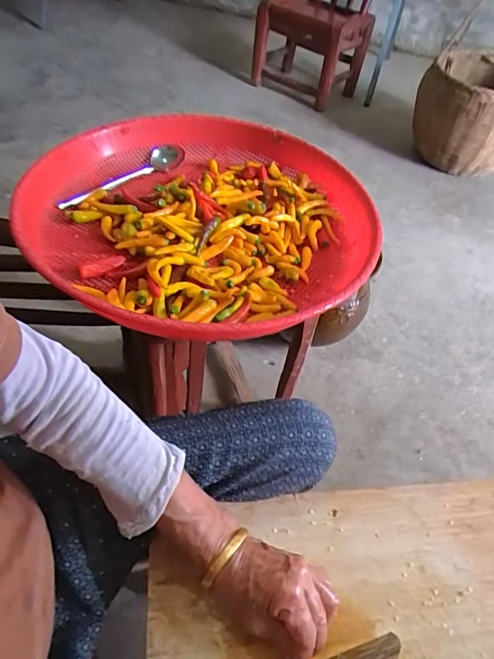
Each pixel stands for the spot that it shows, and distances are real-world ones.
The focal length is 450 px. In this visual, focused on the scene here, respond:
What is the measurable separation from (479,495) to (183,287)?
0.417m

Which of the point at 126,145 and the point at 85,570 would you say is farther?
the point at 126,145

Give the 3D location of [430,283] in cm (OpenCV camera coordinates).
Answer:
(50.1, -12.7, 122.2)

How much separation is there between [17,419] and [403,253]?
114.1 centimetres

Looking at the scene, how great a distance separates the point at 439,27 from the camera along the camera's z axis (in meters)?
2.112

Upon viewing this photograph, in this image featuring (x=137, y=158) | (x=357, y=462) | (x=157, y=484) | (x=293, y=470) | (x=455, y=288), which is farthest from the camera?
(x=455, y=288)

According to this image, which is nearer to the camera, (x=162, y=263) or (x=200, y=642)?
(x=200, y=642)

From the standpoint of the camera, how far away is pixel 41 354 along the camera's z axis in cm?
35.1

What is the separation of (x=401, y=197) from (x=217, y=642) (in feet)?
4.543

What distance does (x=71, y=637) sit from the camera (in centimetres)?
39.8

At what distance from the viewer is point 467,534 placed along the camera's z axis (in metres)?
0.483

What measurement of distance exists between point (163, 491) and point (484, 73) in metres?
1.816

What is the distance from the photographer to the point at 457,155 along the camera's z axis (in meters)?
1.439

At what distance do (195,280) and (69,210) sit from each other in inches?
9.36

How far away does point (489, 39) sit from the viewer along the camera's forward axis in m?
1.872

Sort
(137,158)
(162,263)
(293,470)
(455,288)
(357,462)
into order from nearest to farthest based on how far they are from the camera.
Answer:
(293,470), (162,263), (137,158), (357,462), (455,288)

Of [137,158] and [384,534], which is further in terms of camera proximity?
[137,158]

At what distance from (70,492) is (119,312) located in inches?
7.03

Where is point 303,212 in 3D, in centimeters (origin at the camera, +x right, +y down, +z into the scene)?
(8.7, -17.8, 67.9)

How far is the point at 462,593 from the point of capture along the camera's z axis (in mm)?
447

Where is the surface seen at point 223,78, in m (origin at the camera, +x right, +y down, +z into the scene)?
(-0.109, -1.162, 2.058)

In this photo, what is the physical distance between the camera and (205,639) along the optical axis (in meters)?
0.397

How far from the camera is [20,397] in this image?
0.344 metres
